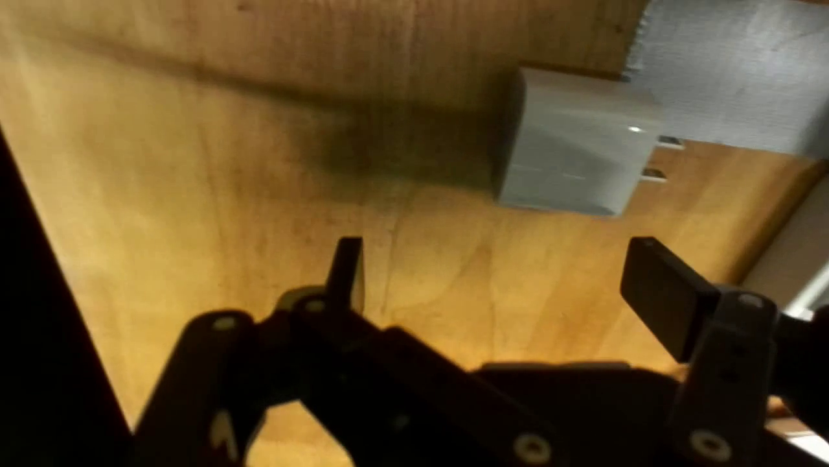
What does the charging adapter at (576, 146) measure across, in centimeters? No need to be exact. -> Best guess: 4 cm.
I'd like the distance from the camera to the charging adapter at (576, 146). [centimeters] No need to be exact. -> Roughly 15 cm from the viewpoint.
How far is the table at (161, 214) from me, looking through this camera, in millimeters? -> The camera is 203 mm from the table at (161, 214).
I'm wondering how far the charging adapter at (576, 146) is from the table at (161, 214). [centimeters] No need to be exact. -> Estimated: 17 cm.
